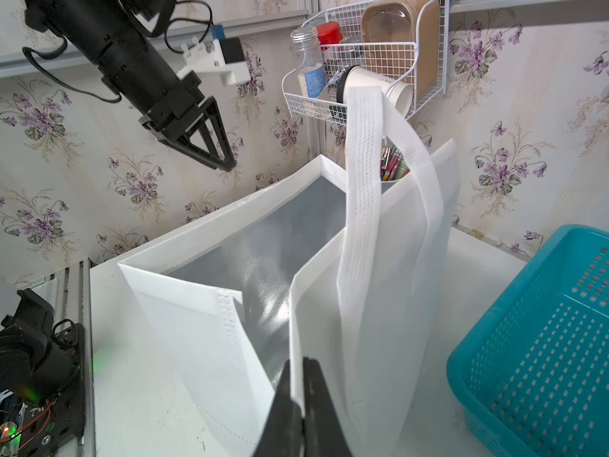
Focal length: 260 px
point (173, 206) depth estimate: 0.706 m
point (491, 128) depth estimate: 0.497 m
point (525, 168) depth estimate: 0.478 m
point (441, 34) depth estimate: 0.459 m
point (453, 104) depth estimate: 0.533 m
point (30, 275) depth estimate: 0.576 m
